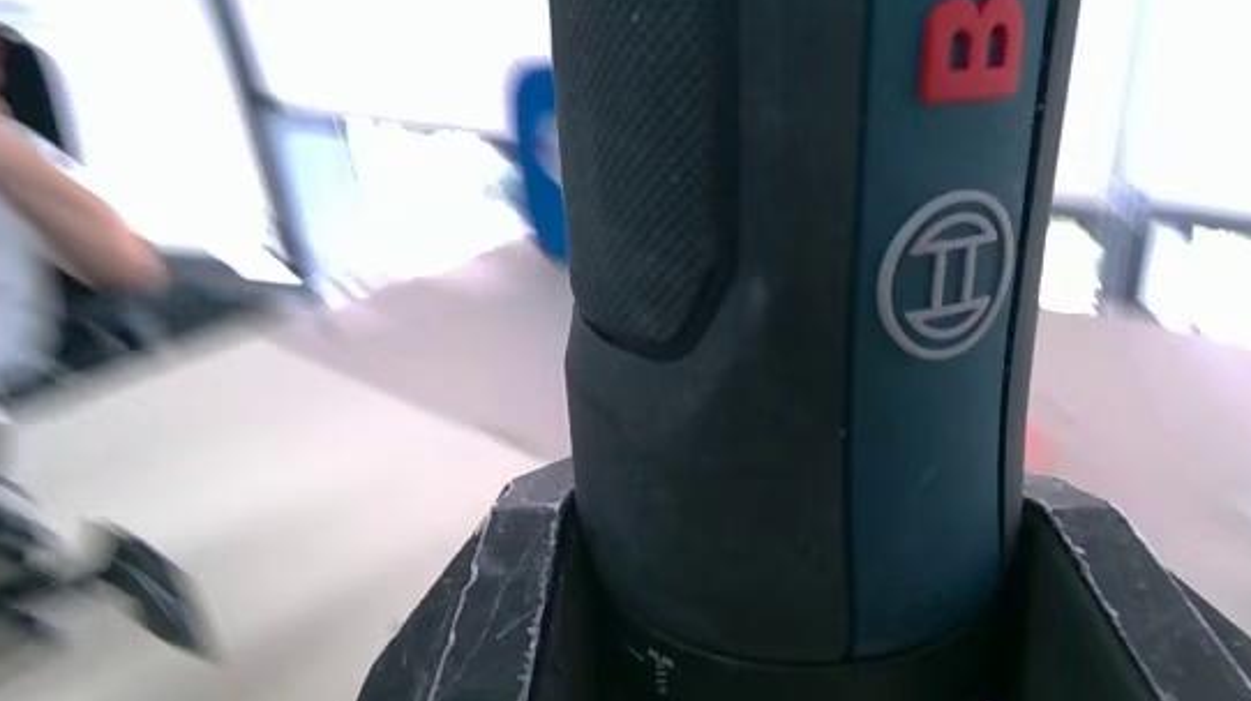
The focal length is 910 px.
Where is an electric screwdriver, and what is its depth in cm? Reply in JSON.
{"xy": [815, 28], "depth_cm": 5.5}
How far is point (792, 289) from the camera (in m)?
0.06
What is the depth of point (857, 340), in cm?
6.0
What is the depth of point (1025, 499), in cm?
8.0
